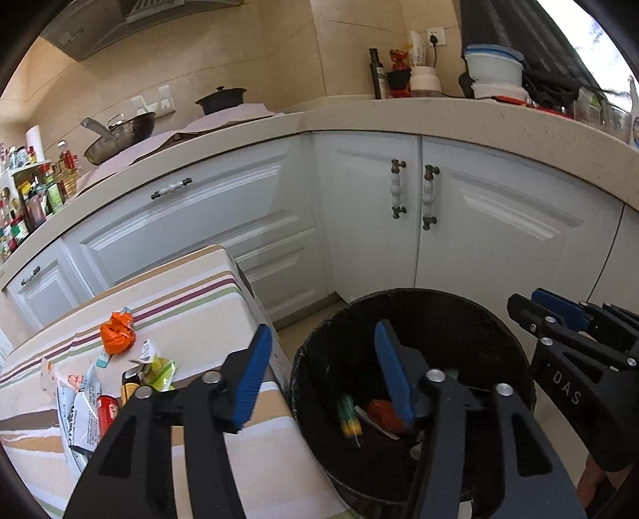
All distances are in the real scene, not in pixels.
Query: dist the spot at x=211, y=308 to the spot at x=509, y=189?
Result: Around 40.2 centimeters
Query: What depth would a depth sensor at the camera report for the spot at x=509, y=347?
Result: Around 22.1 centimeters
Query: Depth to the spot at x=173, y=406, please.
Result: Around 6.4 centimeters
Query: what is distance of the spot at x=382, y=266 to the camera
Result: Around 62.2 centimeters
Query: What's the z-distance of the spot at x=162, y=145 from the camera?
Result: Around 48.5 centimeters
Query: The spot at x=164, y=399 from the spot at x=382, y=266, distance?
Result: Around 59.6 centimeters
